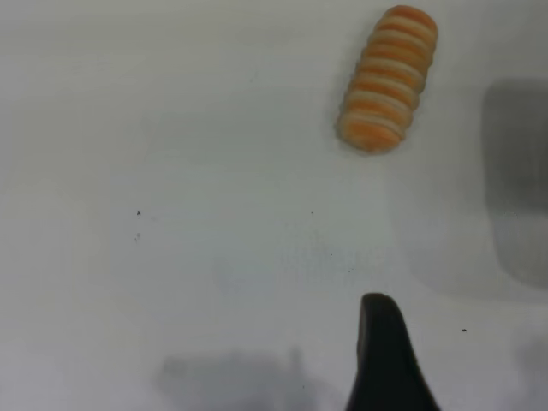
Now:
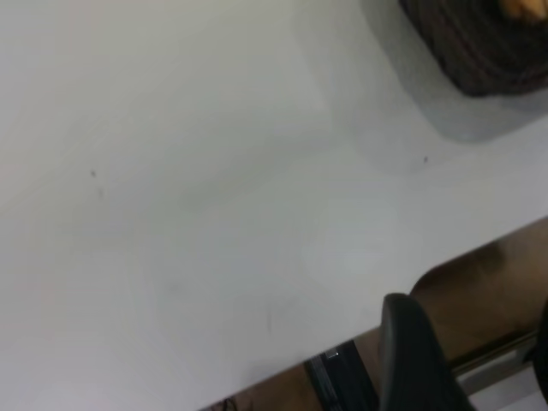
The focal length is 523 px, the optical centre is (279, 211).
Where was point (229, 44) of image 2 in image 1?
[316, 138]
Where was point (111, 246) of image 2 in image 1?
[126, 289]
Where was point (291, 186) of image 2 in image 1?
[324, 301]
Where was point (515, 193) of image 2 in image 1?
[536, 398]
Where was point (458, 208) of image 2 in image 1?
[478, 391]
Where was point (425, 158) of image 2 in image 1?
[464, 328]
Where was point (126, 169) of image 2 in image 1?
[171, 219]
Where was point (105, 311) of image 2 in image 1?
[94, 354]
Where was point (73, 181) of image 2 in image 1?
[115, 209]
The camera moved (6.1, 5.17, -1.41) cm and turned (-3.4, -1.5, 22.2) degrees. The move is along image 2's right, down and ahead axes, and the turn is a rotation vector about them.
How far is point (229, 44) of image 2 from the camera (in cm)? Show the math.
In image 1: (316, 138)
Lens distortion: small
With the camera's turn undone = (316, 138) rotated by (3.4, 1.5, -22.2) degrees = (293, 95)
Disparity in x = 293 - 229 = 64 px
Pixels from centre = 293 - 279 = 14 px
Depth = (focal length * move right - pixels from centre * move ahead) / disparity = (523 * 6.1 - 14 * (-1.41)) / 64 = (3190.3 - (-19.74)) / 64 = 3210.04 / 64 = 50.2 cm
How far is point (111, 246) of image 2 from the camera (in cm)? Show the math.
In image 1: (126, 289)
Lens distortion: small
With the camera's turn undone = (126, 289) rotated by (3.4, 1.5, -22.2) degrees = (176, 306)
Disparity in x = 176 - 111 = 65 px
Pixels from centre = 176 - 279 = -103 px
Depth = (focal length * move right - pixels from centre * move ahead) / disparity = (523 * 6.1 - (-103) * (-1.41)) / 65 = (3190.3 - 145.23) / 65 = 3045.07 / 65 = 46.8 cm
